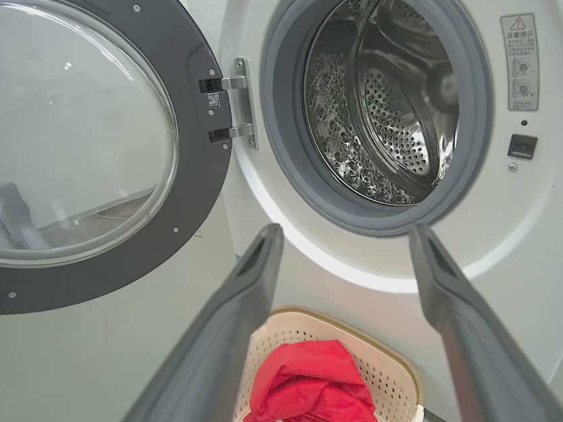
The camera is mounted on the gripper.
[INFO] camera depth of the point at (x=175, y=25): 16.4 inches
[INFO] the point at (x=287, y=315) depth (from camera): 20.3 inches
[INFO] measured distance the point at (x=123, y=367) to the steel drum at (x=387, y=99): 29.7 inches
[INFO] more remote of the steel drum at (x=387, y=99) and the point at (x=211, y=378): The steel drum at (x=387, y=99)
